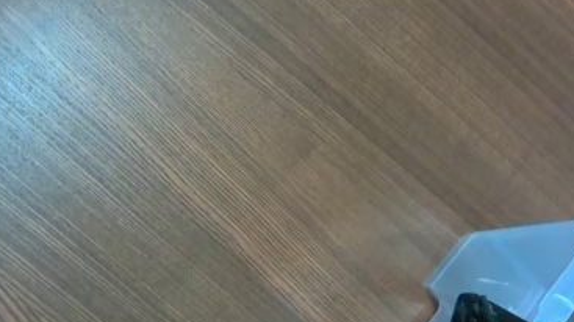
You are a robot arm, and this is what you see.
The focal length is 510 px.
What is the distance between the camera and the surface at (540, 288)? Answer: 11.8 in.
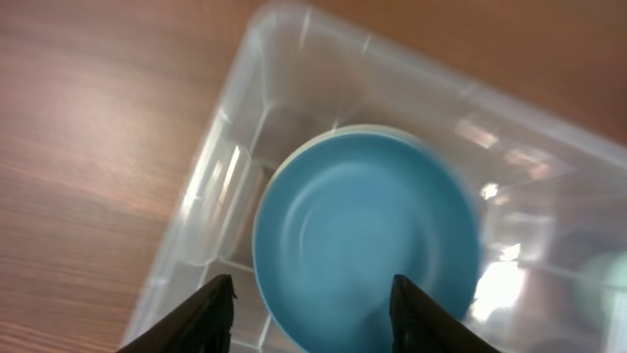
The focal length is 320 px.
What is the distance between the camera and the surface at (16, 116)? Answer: 11.8 in.
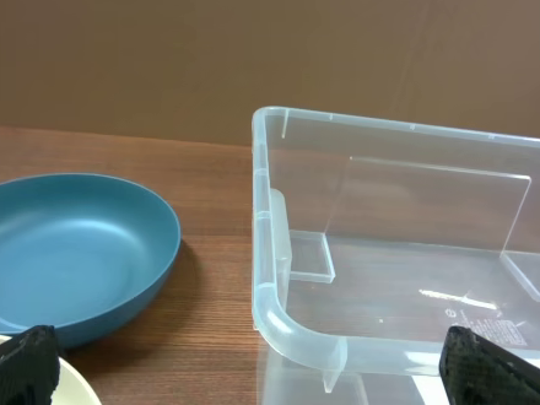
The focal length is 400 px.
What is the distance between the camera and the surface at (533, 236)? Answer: 17.7 in.
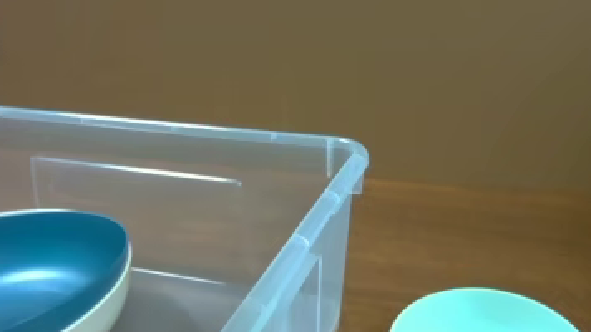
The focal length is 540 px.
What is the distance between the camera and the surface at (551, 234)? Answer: 19.6 in.
